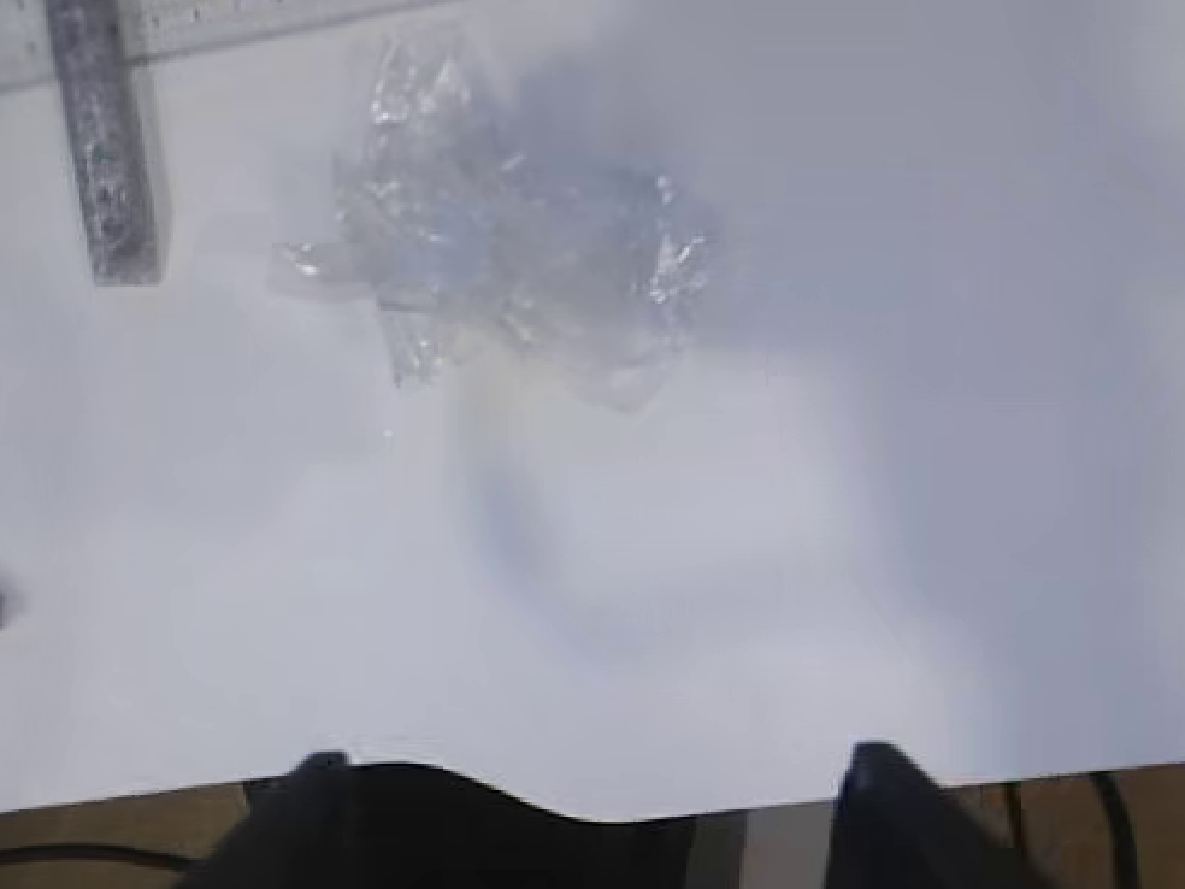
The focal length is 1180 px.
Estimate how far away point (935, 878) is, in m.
0.09
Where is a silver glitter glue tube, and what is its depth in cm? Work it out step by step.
Location: (102, 210)
Edges: (72, 146), (140, 134)
Span in the image = √((140 - 72)² + (146 - 134)²) = 69 px
Physical span ≈ 1.6 cm
Distance from the camera = focal length × physical span / span in the image = 1180 × 1.6 / 69 = 27.4 cm
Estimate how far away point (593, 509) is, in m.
0.29
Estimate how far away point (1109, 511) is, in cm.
27.0
